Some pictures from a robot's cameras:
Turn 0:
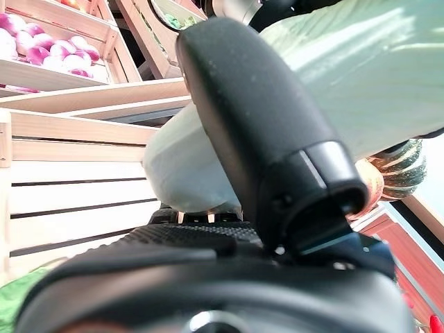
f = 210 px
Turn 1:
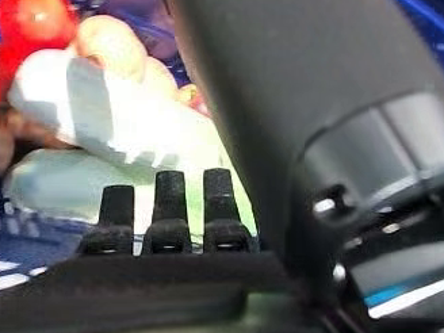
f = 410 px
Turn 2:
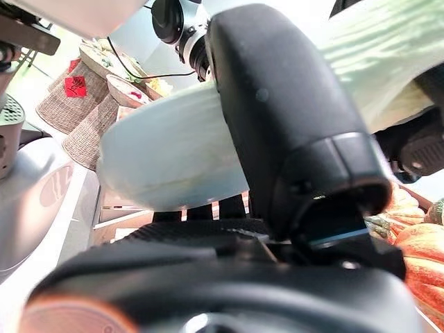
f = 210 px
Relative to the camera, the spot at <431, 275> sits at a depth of 0.287 m.
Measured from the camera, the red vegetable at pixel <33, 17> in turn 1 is 0.312 m away.
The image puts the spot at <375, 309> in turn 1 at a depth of 0.056 m.
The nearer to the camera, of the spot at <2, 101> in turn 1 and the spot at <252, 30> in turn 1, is the spot at <252, 30> in turn 1.
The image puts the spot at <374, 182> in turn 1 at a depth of 0.052 m.
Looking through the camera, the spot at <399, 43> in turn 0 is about 0.083 m away.
